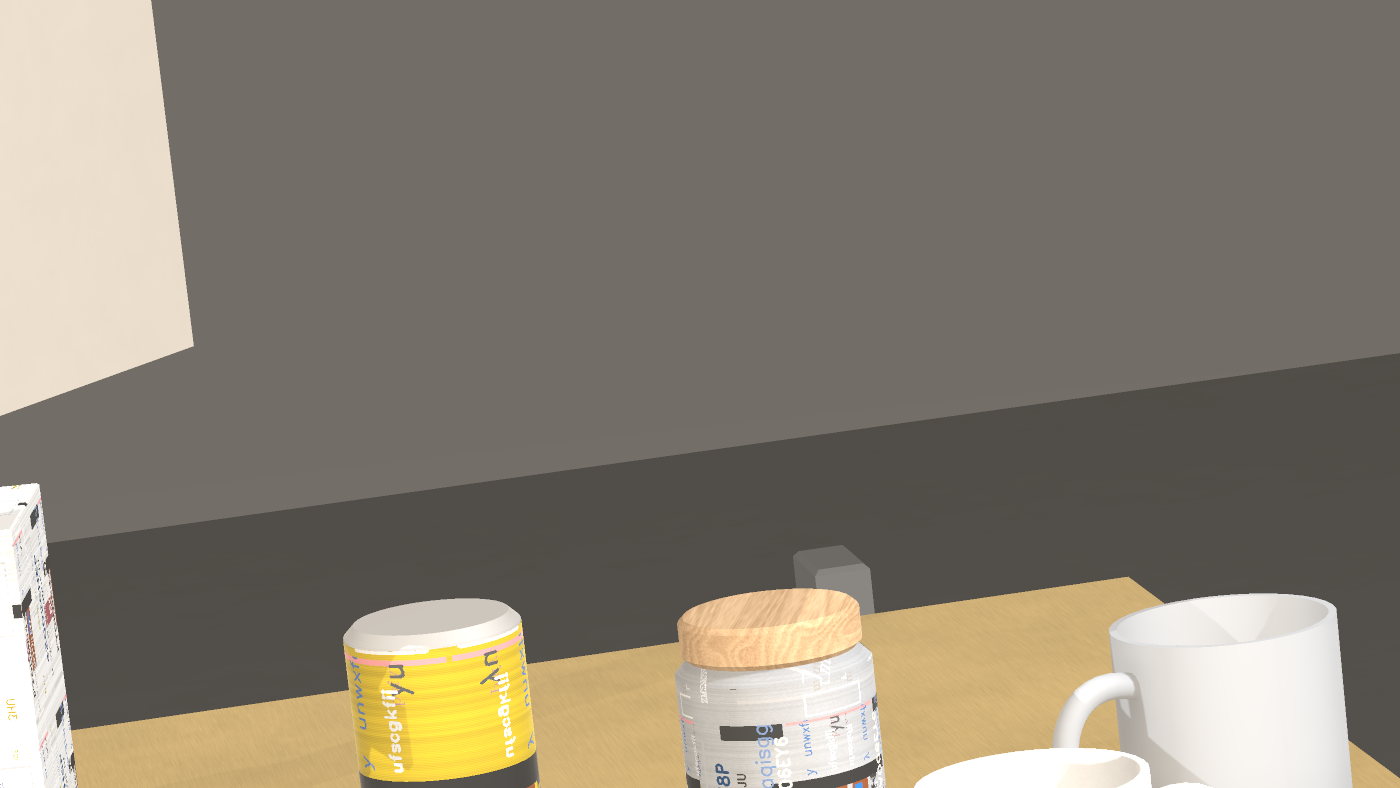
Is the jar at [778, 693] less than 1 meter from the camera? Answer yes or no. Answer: no
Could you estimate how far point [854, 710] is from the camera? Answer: 2.17 meters
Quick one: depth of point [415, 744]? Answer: 2.29 meters
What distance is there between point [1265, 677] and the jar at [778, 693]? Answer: 0.23 meters
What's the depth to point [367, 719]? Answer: 2.30 meters
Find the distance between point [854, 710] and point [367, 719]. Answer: 0.22 meters
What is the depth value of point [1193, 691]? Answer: 2.30 meters
